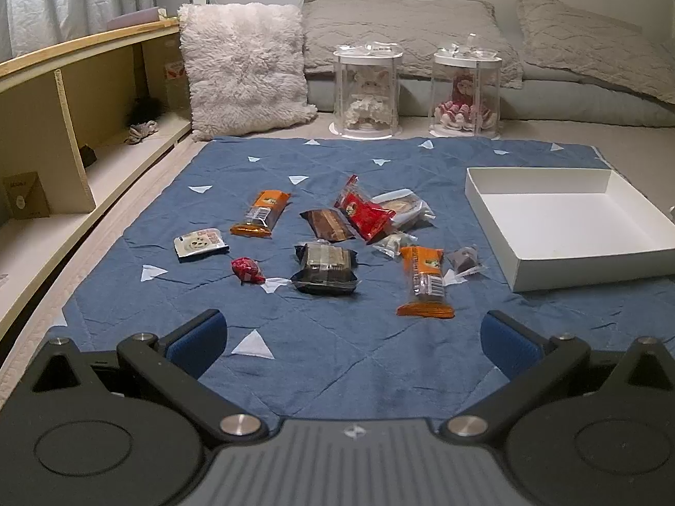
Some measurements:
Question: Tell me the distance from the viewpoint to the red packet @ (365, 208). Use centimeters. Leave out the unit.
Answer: 58.2

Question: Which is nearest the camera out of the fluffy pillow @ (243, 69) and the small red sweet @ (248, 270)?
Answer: small red sweet

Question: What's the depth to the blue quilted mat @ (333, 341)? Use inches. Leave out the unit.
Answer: 14.7

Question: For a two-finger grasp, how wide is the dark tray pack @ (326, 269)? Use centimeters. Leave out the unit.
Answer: 6.2

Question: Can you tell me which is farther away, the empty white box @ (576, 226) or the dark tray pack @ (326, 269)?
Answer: empty white box

